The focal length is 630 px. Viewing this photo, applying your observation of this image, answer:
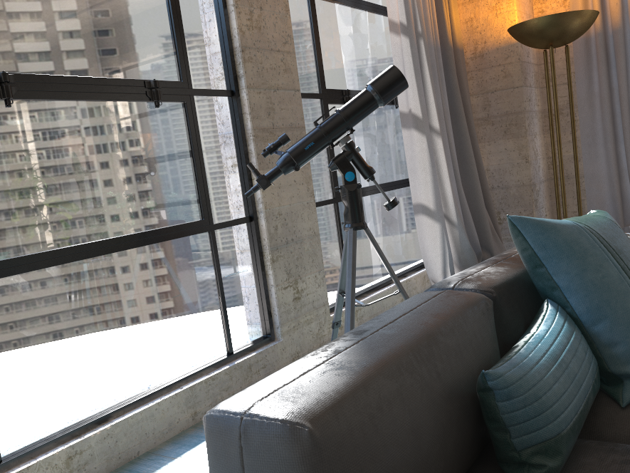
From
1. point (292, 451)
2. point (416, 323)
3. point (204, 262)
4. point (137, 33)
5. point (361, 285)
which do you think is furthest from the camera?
point (361, 285)

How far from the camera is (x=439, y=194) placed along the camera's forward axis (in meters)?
4.38

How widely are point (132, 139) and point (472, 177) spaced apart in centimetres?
289

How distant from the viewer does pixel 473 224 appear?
184 inches

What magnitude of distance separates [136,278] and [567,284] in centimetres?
171

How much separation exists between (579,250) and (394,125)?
10.0ft

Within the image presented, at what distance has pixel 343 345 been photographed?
117cm

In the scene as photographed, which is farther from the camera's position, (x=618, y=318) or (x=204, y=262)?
(x=204, y=262)

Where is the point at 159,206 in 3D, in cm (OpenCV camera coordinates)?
(-66, -13, 271)

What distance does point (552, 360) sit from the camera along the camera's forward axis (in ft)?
4.24

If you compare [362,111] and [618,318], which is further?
[362,111]

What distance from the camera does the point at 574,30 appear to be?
14.2 ft

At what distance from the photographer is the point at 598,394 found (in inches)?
59.9

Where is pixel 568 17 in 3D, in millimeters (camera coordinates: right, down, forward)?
(1696, -1464, 4233)

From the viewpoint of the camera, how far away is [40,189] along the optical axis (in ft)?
7.44

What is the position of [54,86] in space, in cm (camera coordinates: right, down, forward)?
(-95, -55, 232)

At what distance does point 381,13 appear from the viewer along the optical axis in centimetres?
443

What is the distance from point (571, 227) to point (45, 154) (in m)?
1.79

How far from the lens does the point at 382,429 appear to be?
3.22 feet

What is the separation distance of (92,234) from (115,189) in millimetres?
212

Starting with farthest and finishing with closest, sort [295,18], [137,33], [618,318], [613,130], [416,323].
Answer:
[613,130] → [295,18] → [137,33] → [618,318] → [416,323]

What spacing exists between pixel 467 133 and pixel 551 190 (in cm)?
135

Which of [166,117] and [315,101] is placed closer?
[166,117]
